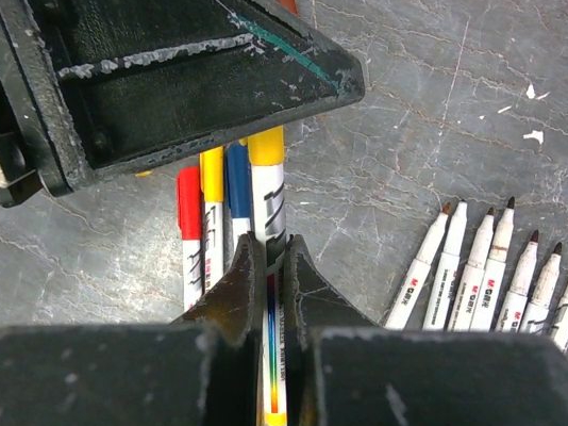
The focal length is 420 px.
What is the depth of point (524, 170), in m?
0.229
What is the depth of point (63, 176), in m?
0.085
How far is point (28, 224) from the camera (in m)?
0.255
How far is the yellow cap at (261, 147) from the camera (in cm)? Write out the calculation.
Physical span ≈ 1.1 cm
Edges: (248, 149), (284, 145)
Span in the image = √((284 - 248)² + (149 - 145)²) = 36 px
Depth = focal length × physical span / span in the image = 420 × 1.1 / 36 = 12.8 cm
